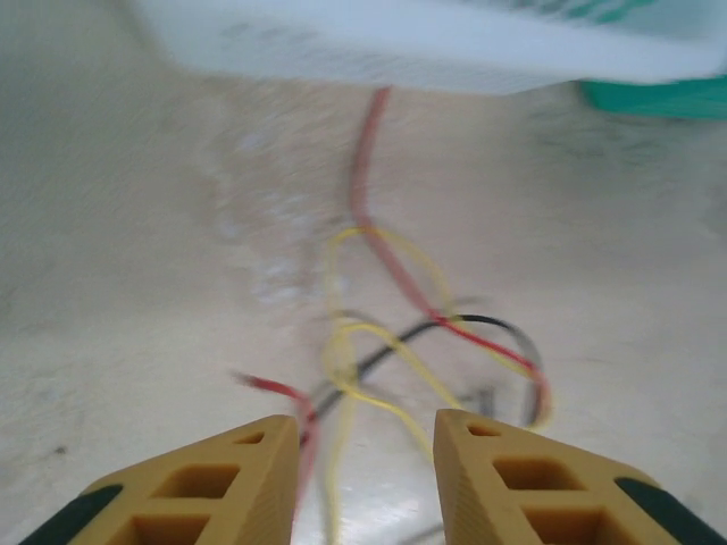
### Looking at this photo, what's the depth of the white basket at (483, 45), in centimeters? Number only.
12.3

### How far off are the gripper fingertips from the teal basket at (698, 99), in centimeters? Number only.
27.6

### What left-right shift would put the TCP in line with the white basket at (483, 45), in centimeters? Number only. Use signs: + is left.
-3.4

### Tell me whether the hand should shift up or down, as the wrist camera sees it, to point at the white basket at (483, 45).
up

